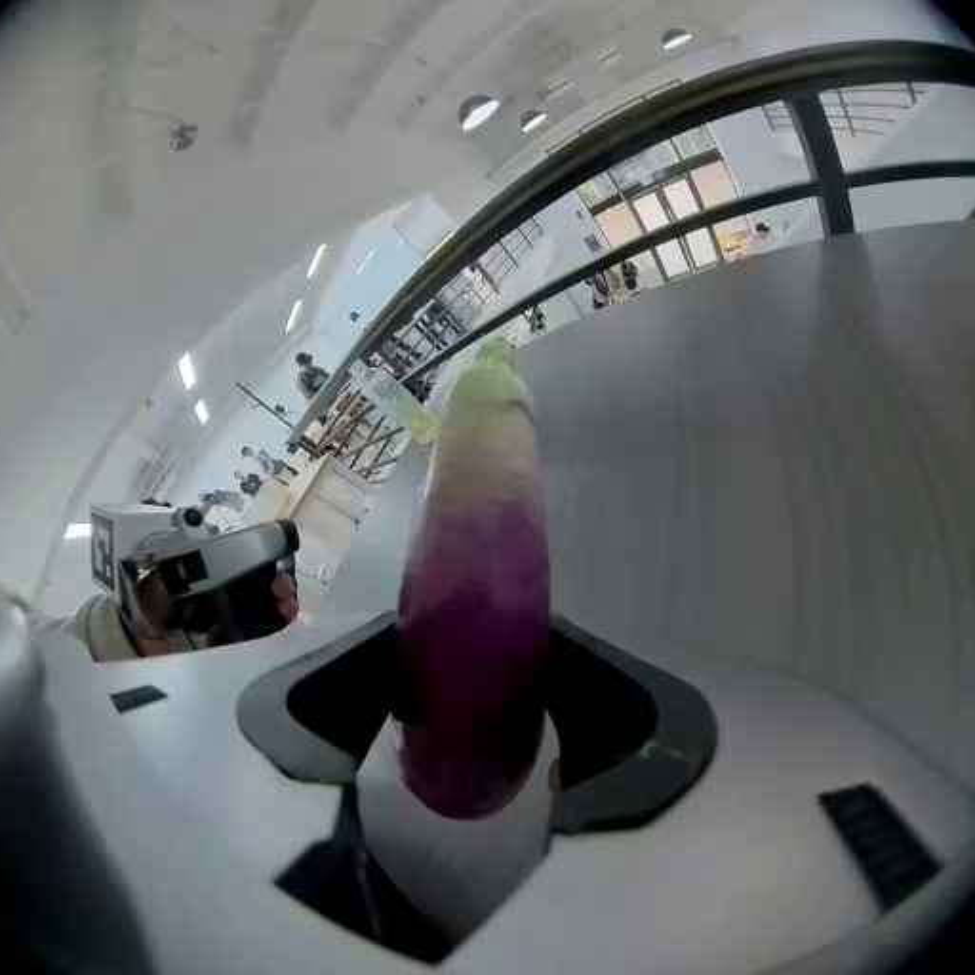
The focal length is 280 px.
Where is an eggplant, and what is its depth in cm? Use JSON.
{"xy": [475, 591], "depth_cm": 6.9}
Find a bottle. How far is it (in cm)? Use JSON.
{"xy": [378, 383], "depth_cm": 50.6}
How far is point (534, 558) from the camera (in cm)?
7.7
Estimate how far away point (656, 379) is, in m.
0.28
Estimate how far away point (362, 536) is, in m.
0.55
